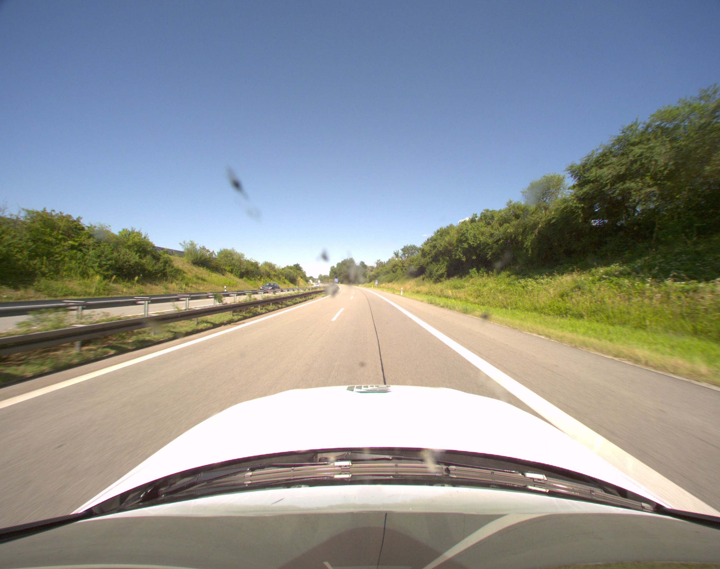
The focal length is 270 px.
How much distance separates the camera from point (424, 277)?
48998mm

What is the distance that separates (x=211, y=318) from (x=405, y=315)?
8.51 metres

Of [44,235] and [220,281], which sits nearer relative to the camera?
[44,235]

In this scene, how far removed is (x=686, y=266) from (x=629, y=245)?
540cm

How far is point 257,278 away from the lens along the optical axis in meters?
66.5

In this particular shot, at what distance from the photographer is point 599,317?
10.3m

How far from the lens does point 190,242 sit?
4387 centimetres

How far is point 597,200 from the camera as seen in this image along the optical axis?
1368 cm

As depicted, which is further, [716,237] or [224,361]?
[716,237]

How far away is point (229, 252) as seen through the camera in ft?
182

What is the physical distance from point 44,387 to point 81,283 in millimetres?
25434

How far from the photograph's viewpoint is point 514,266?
966 inches

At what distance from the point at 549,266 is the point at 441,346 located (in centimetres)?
1776

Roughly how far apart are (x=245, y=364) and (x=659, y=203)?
53.2 ft

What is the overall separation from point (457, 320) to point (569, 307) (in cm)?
555

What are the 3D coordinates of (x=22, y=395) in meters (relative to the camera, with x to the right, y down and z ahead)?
(-5.10, 1.65, 4.01)

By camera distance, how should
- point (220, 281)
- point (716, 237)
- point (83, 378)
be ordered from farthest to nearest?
point (220, 281), point (716, 237), point (83, 378)

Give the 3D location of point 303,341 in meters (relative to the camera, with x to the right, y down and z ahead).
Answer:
(-1.72, 1.59, 7.48)

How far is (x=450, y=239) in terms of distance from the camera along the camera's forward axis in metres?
34.7

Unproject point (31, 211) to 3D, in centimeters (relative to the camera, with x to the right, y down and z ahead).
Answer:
(-2650, -558, 2142)

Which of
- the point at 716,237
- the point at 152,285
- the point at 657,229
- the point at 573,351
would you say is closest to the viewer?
the point at 573,351

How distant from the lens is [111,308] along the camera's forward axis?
7935mm

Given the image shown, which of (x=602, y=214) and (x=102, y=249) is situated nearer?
(x=602, y=214)
